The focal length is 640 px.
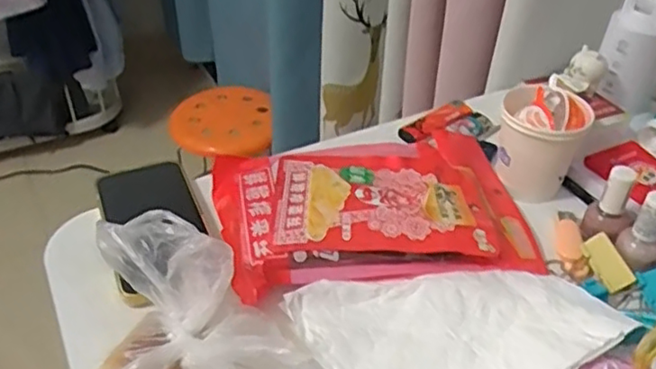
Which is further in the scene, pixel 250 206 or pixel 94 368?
pixel 250 206

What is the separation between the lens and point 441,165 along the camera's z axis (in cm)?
53.5

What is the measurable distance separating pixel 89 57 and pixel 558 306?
1.536 meters

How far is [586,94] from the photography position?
1.813 feet

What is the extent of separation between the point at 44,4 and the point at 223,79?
548mm

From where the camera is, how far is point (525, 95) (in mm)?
516

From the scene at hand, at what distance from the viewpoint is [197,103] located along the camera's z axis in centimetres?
158.3

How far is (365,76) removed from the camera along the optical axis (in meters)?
0.962

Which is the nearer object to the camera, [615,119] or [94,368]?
[94,368]

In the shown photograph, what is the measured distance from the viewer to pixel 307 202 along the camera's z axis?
0.481 metres

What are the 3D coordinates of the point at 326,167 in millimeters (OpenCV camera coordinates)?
(-1, -14, 520)

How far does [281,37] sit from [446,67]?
46.9 cm

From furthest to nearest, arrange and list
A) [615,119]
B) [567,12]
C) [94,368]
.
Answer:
[567,12]
[615,119]
[94,368]

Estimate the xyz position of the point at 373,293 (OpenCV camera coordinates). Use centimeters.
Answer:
(3.1, 7.6, 44.1)

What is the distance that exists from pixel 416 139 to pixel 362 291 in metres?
0.194

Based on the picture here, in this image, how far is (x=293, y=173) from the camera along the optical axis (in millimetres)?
514

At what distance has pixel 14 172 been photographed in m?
1.763

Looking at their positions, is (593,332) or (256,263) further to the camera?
(256,263)

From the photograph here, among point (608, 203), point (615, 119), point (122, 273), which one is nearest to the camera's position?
point (122, 273)

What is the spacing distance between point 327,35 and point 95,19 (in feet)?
3.296

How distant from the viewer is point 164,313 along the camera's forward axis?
0.395 m

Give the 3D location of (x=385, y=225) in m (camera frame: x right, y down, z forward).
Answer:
(0.041, 0.029, 0.456)
